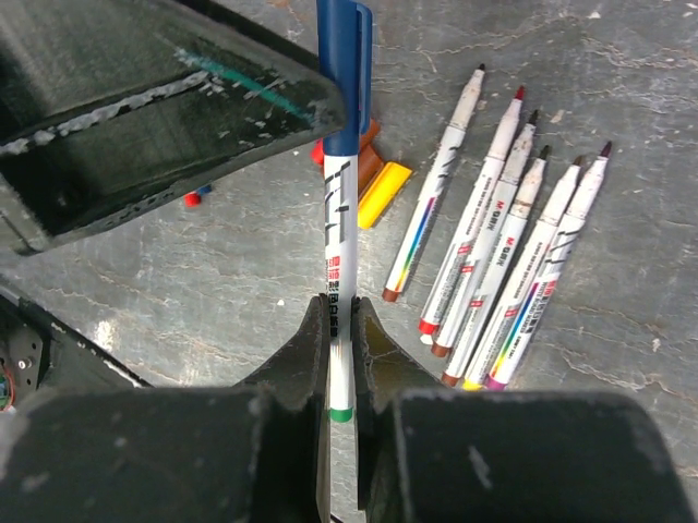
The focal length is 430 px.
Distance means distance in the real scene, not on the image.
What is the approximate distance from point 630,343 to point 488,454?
0.709 ft

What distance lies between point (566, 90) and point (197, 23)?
6.88 inches

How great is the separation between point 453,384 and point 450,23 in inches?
7.51

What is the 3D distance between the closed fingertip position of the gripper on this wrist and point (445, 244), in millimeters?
103

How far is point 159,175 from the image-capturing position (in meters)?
0.109

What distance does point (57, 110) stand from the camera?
0.095m

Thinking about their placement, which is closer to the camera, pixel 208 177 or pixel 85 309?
pixel 208 177

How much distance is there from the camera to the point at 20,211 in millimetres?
93

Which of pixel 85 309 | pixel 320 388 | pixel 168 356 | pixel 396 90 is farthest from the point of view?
pixel 85 309

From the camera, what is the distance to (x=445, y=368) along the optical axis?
0.777 feet

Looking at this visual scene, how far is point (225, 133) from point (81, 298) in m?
0.328

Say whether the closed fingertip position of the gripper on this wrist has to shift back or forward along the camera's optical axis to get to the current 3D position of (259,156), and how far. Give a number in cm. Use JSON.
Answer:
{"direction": "back", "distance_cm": 3.7}

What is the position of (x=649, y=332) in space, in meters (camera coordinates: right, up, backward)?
(0.144, -0.034, -0.201)

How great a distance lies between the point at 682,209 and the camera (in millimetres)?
189

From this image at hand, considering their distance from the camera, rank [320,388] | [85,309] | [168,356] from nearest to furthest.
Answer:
[320,388] < [168,356] < [85,309]

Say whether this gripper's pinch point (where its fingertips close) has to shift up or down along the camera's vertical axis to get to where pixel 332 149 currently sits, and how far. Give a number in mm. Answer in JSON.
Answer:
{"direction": "up", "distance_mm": 49}

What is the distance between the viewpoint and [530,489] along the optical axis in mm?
30

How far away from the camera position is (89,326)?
1.190 feet

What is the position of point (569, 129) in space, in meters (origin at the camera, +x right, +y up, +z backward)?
(0.105, 0.064, -0.201)

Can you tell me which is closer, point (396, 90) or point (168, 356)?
point (396, 90)

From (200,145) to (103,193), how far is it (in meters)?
0.028

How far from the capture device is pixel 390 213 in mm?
242

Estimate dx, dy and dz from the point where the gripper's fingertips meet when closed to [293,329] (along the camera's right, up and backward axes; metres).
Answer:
(-0.034, -0.027, -0.131)

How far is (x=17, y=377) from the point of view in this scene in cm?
39.9

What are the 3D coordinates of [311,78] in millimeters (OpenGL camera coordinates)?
(-9, 46, -105)

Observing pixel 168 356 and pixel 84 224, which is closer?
pixel 84 224

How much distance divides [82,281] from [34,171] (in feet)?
1.005
